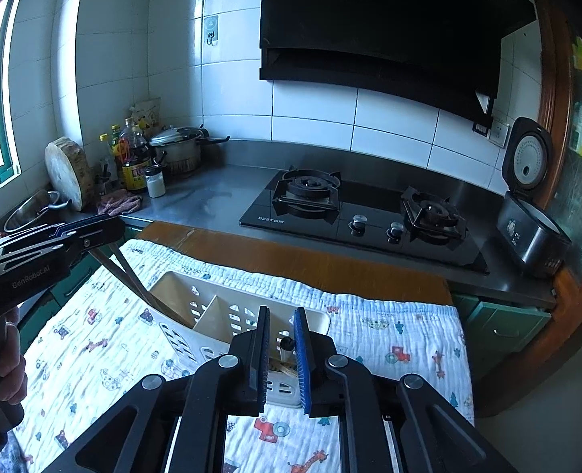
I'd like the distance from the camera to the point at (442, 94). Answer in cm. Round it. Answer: about 65 cm
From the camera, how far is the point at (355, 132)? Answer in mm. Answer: about 886 mm
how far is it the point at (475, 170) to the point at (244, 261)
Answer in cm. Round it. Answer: about 99 cm
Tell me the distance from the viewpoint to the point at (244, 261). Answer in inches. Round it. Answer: about 20 in
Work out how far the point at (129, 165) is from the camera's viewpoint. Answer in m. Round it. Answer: about 0.74 m
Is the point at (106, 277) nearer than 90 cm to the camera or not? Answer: yes
